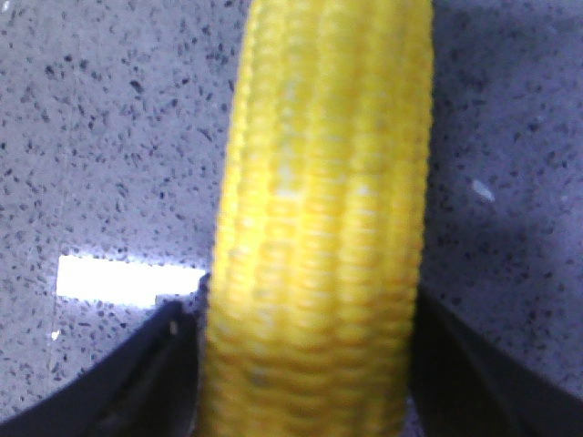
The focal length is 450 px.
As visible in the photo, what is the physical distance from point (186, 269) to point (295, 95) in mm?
70

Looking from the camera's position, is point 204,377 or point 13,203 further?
point 13,203

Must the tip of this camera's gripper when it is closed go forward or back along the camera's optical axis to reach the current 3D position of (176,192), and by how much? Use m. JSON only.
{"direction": "forward", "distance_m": 0.019}

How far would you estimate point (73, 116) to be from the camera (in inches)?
5.39

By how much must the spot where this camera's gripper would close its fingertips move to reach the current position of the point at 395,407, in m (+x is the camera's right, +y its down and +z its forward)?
(0.018, 0.008, -0.026)

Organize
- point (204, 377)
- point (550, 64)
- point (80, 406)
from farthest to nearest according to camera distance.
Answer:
point (550, 64)
point (204, 377)
point (80, 406)

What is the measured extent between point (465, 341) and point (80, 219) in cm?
11.2

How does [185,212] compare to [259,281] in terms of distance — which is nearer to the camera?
[259,281]

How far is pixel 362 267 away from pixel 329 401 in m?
0.025

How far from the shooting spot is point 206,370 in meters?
0.091

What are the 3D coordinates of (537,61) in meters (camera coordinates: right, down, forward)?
(0.071, -0.042, 0.129)

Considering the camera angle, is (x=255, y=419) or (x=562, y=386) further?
(x=562, y=386)

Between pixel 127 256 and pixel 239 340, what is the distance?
0.065m

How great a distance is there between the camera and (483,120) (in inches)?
5.14

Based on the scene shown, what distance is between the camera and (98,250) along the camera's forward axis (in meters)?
0.138

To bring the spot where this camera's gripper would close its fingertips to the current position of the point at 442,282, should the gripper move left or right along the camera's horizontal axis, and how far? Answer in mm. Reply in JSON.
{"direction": "right", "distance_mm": 42}

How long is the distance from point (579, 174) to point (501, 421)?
0.306 feet

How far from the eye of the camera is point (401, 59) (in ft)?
0.299

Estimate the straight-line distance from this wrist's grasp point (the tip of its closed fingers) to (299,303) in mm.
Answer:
38

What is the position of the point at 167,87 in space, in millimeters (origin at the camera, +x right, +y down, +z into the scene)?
(-36, -36, 135)

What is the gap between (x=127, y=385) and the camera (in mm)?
74

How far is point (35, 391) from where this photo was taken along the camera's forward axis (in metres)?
0.140

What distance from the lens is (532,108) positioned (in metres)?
0.130

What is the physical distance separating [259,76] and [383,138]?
0.029 metres

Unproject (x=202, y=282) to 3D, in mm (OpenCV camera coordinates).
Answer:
(-26, 23, 136)

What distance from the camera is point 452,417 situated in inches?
2.53

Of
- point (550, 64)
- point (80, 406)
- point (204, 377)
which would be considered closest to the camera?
point (80, 406)
